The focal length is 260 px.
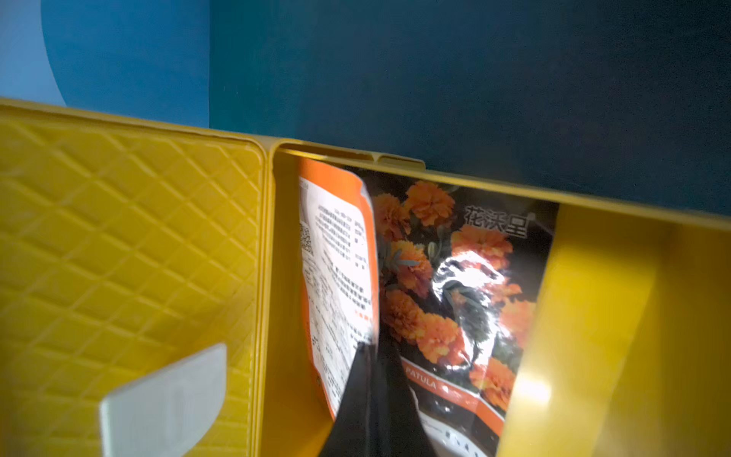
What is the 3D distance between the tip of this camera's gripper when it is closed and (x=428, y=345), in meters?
0.06

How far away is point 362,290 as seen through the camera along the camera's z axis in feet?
0.29

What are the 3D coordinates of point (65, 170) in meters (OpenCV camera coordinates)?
(-0.073, -0.011, 0.063)

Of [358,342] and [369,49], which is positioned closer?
[358,342]

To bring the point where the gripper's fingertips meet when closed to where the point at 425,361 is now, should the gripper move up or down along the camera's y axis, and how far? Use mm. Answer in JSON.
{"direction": "down", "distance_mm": 23}

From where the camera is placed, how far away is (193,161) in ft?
0.27

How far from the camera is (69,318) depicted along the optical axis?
0.07 meters

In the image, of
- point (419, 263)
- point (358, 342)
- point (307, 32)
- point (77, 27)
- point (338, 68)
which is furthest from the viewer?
point (77, 27)

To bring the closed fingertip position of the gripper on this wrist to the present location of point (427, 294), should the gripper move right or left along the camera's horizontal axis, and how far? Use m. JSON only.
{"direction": "right", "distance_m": 0.028}

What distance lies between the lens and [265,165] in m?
0.10

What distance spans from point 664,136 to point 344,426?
0.20m

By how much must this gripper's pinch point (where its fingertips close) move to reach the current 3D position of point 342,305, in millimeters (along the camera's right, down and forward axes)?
(-14, -19, 9)

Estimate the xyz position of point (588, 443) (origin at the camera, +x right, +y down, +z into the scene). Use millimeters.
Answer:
(93, 88, 107)

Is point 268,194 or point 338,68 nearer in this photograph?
point 268,194

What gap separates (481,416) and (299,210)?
0.14m

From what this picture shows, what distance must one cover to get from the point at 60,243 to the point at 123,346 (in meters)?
0.03

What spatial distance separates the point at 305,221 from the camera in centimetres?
12.7

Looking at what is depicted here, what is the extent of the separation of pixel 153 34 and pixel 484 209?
0.62 metres

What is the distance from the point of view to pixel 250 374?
118mm

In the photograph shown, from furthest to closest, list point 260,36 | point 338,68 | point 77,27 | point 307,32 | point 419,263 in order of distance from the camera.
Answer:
point 77,27, point 260,36, point 307,32, point 338,68, point 419,263

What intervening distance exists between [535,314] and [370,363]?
0.256ft

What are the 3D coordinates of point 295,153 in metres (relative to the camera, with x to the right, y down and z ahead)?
(-0.030, -0.027, 0.112)

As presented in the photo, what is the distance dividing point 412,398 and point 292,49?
14.62 inches

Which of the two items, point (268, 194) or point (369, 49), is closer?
point (268, 194)

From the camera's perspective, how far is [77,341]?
0.07m

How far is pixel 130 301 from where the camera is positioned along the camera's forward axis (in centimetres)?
7.9

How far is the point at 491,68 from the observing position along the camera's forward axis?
18.7 centimetres
